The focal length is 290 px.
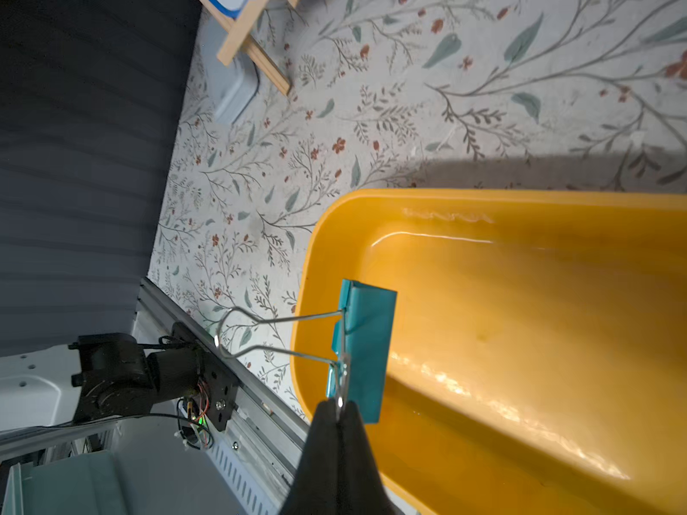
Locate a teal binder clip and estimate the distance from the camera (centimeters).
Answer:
(366, 347), 10.5 centimeters

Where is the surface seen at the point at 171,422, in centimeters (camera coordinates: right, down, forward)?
(-28.3, 25.1, 47.5)

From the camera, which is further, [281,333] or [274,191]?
[274,191]

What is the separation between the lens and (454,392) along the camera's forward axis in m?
0.21

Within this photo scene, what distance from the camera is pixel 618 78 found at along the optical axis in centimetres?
17.5

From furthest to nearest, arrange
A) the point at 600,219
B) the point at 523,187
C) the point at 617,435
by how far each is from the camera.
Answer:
the point at 523,187
the point at 617,435
the point at 600,219

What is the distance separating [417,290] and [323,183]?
0.15 m

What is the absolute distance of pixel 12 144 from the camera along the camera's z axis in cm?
44.6

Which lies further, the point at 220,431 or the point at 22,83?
the point at 22,83

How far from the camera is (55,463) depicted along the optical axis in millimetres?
537

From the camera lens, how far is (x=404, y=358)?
0.24 m

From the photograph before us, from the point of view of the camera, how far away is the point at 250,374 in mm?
368

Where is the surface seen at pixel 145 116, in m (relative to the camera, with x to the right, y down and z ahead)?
(-0.393, -0.262, 0.564)

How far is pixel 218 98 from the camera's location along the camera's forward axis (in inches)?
16.81

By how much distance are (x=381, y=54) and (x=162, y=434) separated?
2.011ft

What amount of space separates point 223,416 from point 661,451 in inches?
15.85

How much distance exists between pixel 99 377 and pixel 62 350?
0.171ft

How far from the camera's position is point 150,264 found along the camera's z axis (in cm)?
60.4
